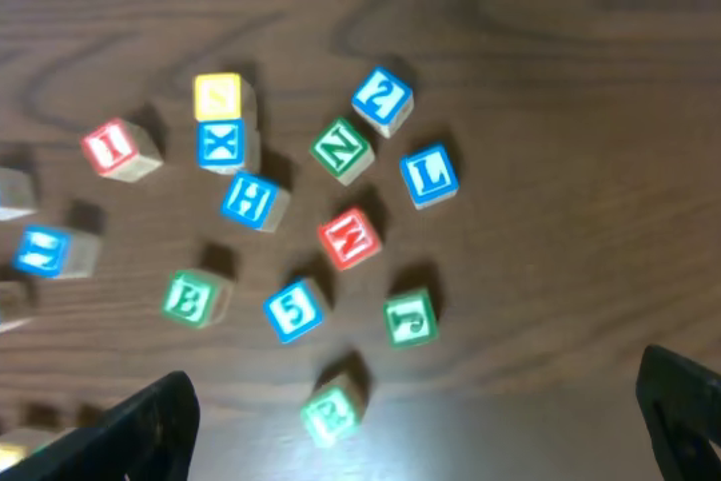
Check whether the width of the blue block at (47, 242) is under 0.05 metres.
[a] No
[b] Yes
b
How wide does the blue-lettered cube at (254, 206) measure?
[a] 0.055 metres
[b] 0.038 metres
[c] 0.082 metres
b
Taking depth into account, what's the distance between the blue block at (47, 242) and the blue-lettered cube at (254, 206)?
[a] 0.072 metres
[b] 0.036 metres
[c] 0.284 metres
[d] 0.143 metres
d
